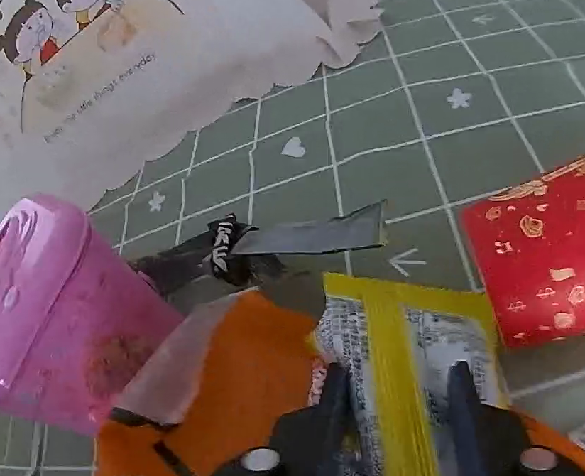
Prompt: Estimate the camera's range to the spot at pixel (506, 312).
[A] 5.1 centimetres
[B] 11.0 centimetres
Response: B

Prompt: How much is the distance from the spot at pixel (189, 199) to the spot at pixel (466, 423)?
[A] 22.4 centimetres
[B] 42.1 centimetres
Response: A

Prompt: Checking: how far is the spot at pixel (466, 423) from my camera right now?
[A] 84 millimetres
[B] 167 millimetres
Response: A

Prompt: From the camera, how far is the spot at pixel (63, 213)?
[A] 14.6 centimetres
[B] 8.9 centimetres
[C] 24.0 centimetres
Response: A

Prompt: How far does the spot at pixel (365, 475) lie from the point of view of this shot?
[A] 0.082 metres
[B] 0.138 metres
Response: A

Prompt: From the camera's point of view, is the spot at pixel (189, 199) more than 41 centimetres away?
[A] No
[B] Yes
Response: A

